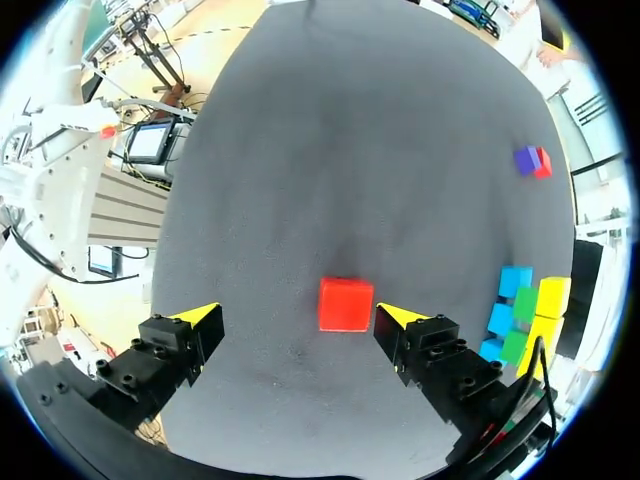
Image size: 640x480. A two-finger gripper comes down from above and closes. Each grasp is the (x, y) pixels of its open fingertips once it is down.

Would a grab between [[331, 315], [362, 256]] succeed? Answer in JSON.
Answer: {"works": false, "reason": "finger_hits_object"}

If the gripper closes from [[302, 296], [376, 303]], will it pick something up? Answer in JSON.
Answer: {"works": true}

